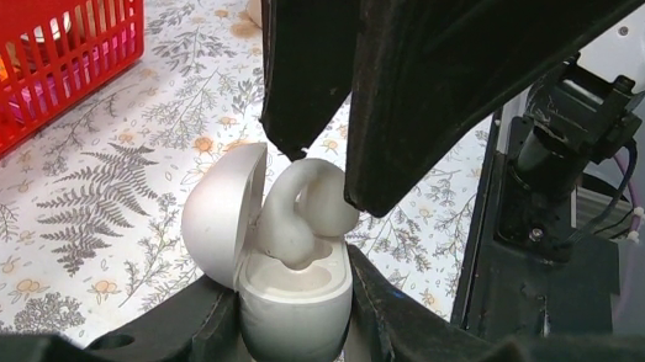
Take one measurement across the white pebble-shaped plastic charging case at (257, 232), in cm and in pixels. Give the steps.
Real size ≈ 4.8 cm
Edges: (215, 163), (335, 358)
Size in the image = √((335 - 215)² + (358 - 163)²) = 229 px
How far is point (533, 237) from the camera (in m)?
0.453
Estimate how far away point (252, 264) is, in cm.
10.5
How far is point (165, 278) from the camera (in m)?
0.396
